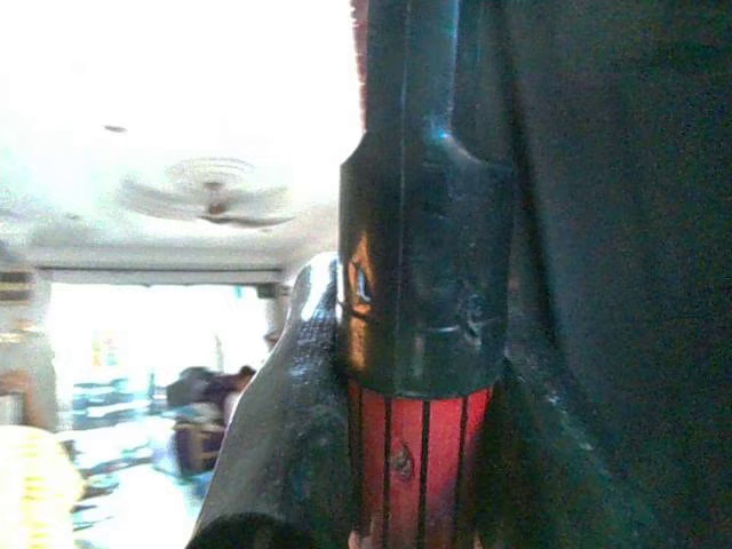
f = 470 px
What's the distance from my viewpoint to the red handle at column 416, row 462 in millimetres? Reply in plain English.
About 63 mm.
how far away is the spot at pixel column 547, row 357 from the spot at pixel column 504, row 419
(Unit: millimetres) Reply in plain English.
It's about 12 mm.
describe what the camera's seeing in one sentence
A dark plastic-looking part with a red, black-striped section below it fills the foreground next to a large dark surface, with a blurry, brightly lit room and a ceiling fan behind.
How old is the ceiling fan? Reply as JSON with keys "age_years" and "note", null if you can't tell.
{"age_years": null, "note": "can't tell the fan's age from a photo"}
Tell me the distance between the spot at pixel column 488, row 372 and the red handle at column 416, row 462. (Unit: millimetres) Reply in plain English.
Looks like 16 mm.
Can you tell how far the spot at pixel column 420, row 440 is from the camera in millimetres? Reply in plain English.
It's roughly 62 mm from the lens.
